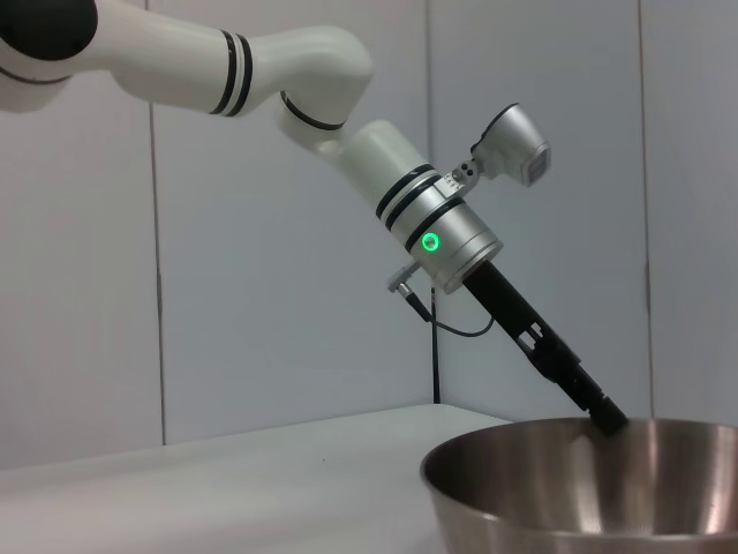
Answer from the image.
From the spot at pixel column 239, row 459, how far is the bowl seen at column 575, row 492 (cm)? Around 42 centimetres.
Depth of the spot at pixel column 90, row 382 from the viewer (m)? Around 0.82 metres.
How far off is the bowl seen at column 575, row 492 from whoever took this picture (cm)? Around 49 centimetres.
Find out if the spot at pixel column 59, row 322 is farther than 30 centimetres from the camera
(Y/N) Y.
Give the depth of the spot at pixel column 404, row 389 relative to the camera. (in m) Around 1.04 metres.
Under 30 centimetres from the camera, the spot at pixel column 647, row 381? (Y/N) N.
